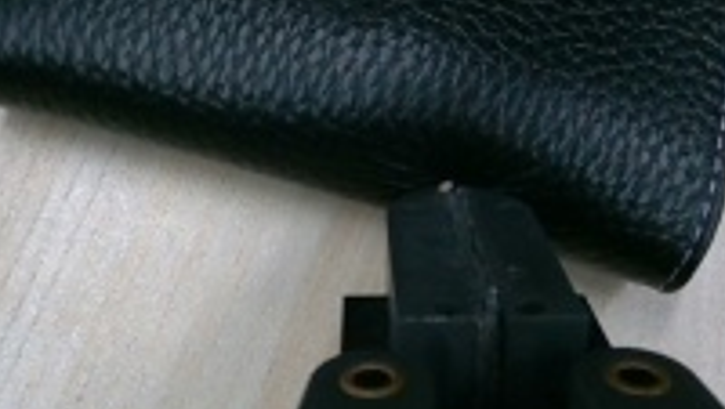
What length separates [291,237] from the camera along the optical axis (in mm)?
117

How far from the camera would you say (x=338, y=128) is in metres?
0.11

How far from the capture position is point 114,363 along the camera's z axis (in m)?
0.11

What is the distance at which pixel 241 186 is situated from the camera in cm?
11.8

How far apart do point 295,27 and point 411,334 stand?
0.178 ft

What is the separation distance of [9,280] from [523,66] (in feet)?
0.26

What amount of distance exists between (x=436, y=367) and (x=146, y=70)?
0.06 meters

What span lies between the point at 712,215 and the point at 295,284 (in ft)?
0.19

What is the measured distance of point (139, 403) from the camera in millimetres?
109

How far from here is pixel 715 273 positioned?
0.12 meters

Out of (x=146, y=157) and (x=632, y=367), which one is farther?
(x=146, y=157)

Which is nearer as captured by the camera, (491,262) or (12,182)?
(491,262)

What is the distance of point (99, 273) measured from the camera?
11.3 cm

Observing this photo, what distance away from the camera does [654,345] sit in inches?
4.62

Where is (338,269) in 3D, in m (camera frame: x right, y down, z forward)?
(-0.003, 0.010, 0.116)

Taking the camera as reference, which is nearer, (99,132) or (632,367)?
(632,367)

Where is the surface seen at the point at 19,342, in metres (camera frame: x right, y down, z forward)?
(-0.047, 0.019, 0.110)

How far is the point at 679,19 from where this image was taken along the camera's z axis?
0.11 meters

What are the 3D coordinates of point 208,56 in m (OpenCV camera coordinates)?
(-0.021, -0.021, 0.109)

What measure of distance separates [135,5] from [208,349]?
0.162 feet
